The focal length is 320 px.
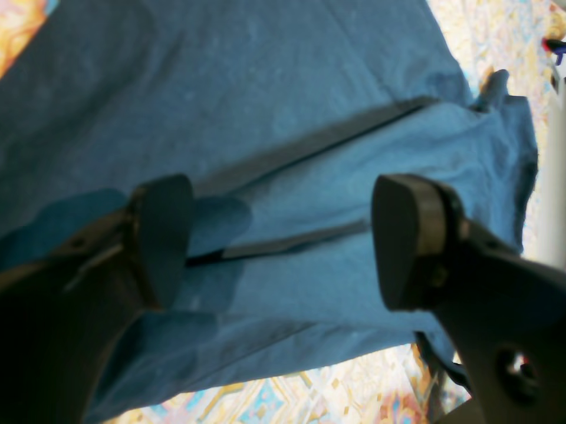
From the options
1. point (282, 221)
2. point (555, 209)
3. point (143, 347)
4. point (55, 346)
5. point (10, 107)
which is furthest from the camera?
point (555, 209)

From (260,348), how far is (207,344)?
40mm

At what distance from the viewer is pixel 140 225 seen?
0.076 metres

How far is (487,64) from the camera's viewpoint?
47.2 cm

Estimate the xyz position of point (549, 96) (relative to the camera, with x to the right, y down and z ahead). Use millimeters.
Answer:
(645, -279, 749)

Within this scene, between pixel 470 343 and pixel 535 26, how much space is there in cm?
85.7

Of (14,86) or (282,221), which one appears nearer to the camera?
(14,86)

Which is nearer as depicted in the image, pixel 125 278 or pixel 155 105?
pixel 125 278

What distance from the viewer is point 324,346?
0.244 m

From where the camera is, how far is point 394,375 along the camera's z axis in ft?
1.058

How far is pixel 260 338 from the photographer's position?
20.6cm

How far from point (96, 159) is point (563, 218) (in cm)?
118.6

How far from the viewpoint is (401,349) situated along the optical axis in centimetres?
33.2

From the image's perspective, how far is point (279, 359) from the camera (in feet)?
0.714

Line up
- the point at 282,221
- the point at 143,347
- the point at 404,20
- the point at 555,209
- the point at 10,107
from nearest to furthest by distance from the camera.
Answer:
the point at 10,107 → the point at 143,347 → the point at 282,221 → the point at 404,20 → the point at 555,209

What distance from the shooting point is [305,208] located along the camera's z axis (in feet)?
0.724

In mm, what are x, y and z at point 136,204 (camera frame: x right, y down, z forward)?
(-35, -2, 78)

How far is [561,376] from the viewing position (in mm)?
52

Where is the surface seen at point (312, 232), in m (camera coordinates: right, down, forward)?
(0.021, 0.015, 0.227)

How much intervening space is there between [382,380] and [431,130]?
0.254 metres

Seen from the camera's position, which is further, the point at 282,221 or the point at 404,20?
the point at 404,20

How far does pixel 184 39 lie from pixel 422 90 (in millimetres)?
247

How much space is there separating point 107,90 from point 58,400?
13.1cm
